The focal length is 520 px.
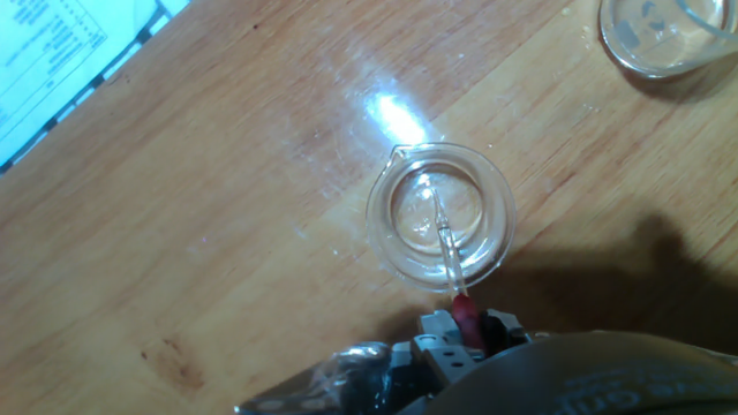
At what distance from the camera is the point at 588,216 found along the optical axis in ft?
1.089

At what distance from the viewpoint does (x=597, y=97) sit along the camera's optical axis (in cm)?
32.9

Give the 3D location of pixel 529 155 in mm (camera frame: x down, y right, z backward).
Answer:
(-36, 98, -334)

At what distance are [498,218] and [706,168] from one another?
130 millimetres

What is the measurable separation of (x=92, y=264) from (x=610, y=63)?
36.7 cm

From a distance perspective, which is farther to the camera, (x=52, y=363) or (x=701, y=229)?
(x=52, y=363)

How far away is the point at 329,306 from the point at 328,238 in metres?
0.046

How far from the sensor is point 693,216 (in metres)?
0.326

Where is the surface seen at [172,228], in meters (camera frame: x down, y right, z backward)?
(0.012, -0.139, -0.356)

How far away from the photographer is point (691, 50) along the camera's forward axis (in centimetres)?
26.7

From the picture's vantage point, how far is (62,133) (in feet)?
1.183

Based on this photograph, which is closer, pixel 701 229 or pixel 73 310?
pixel 701 229

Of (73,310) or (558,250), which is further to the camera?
(73,310)

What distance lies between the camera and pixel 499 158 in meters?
0.336

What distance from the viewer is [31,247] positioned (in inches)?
14.39

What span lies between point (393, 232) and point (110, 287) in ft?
0.655

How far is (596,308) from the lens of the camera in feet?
1.093

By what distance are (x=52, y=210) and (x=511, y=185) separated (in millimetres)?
313

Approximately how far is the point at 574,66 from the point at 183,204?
27.1 centimetres

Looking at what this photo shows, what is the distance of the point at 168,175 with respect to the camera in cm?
35.5

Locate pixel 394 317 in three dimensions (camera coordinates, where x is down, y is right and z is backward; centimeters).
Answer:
(7.1, 1.2, -34.5)
